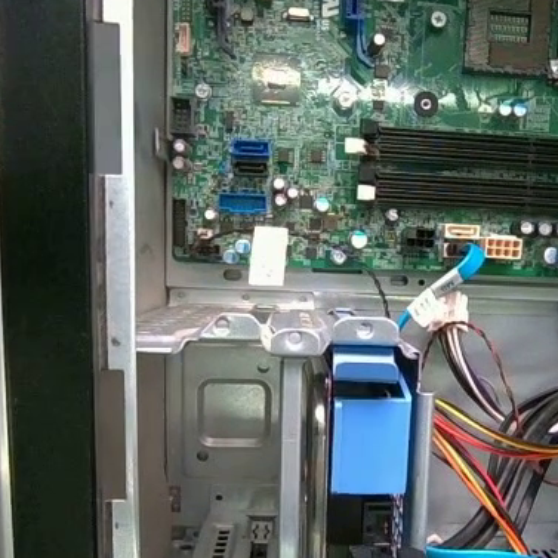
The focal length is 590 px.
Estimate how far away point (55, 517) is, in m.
0.135
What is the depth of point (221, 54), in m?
0.270
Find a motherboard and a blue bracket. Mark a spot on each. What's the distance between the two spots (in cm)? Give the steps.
Motherboard: at (397, 123), depth ≈ 28.3 cm
Blue bracket: at (370, 387), depth ≈ 15.8 cm
Gap in the image plane ≈ 12.0 cm
Depth gap = 28.3 - 15.8 = 12.5 cm
Distance = √(gap in the image plane² + depth gap²) = √(12.0² + 12.5²) = 17.3 cm
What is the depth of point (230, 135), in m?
0.275
